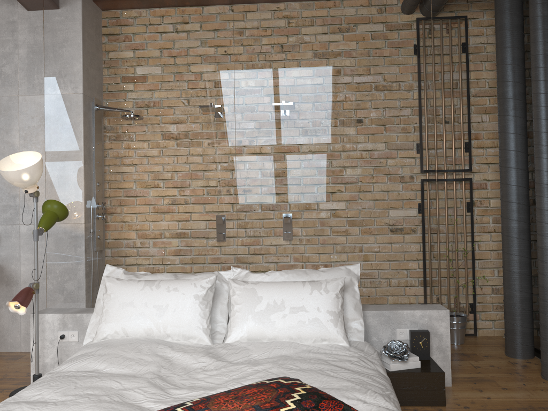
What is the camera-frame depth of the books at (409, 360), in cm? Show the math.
Opposite edges: (381, 358), (419, 358)
Actual size across the line of sight ≈ 23.4 cm
Size in pixels = 419 - 381 = 38 px
Focal length ≈ 470 px
Depth = focal length × actual size / size in pixels = 470 × 23.4 / 38 = 289.4 cm
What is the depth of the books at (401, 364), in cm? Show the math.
Opposite edges: (381, 362), (420, 366)
Actual size across the line of sight ≈ 24.1 cm
Size in pixels = √((420 - 381)² + (366 - 362)²) = 39 px
Depth = focal length × actual size / size in pixels = 470 × 24.1 / 39 = 290.4 cm
